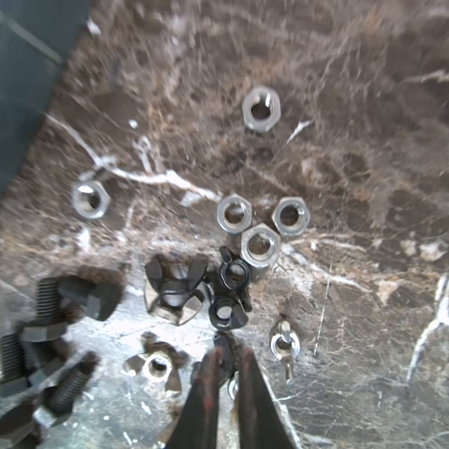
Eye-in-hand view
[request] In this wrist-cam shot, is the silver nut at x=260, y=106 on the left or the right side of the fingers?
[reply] Right
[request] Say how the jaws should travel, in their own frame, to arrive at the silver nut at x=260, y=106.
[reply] Right by 18 millimetres, up by 78 millimetres, forward by 101 millimetres
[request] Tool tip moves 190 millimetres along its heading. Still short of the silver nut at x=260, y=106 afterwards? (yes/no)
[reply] No
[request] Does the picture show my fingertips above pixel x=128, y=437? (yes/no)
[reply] Yes
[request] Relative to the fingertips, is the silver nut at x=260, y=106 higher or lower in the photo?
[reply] Higher
